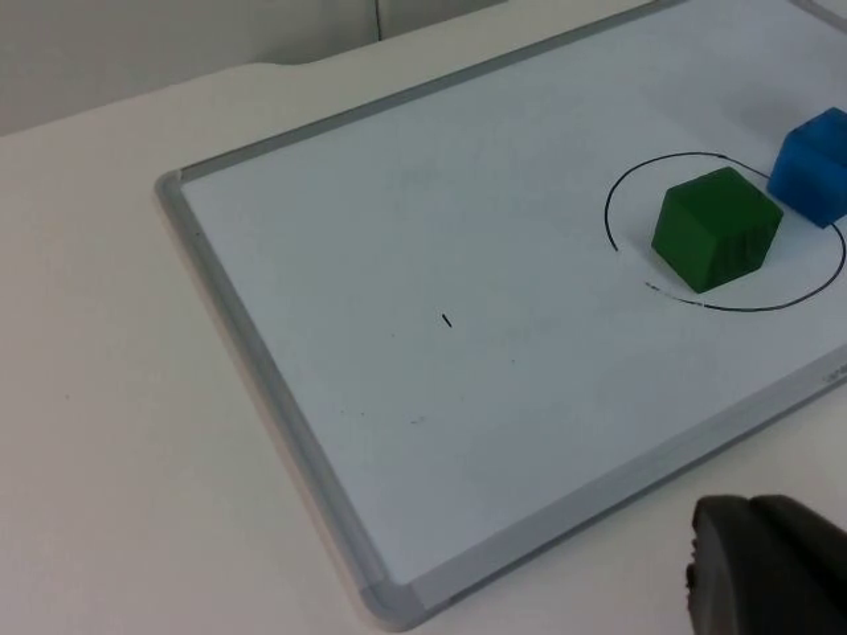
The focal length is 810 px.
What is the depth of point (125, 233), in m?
0.58
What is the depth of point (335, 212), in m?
0.58
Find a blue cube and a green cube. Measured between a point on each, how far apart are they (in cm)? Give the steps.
Blue cube: at (810, 164), depth ≈ 51.1 cm
Green cube: at (715, 229), depth ≈ 47.7 cm
Offset across the image ≈ 8.4 cm
Depth offset = 51.1 - 47.7 = 3.4 cm
Total distance = √(offset across the image² + depth offset²) = √(8.4² + 3.4²) = 9.1 cm
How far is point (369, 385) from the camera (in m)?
0.48
